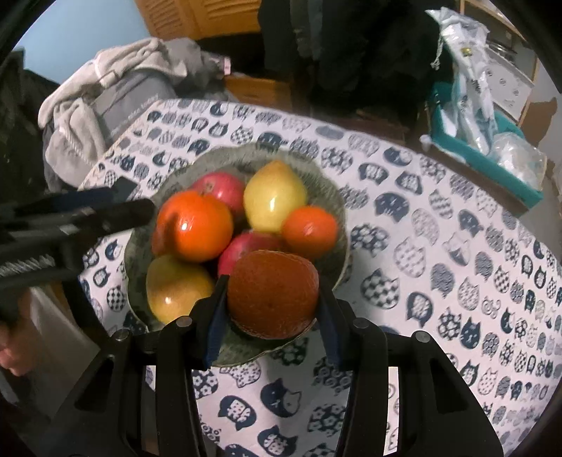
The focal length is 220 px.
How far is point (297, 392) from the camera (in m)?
0.15
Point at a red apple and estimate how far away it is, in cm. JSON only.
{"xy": [248, 242], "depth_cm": 18.0}
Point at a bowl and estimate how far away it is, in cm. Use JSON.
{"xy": [241, 348], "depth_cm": 14.4}
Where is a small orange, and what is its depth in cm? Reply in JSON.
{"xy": [309, 230], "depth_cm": 16.8}
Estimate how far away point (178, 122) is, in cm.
37.5
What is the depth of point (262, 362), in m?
0.18
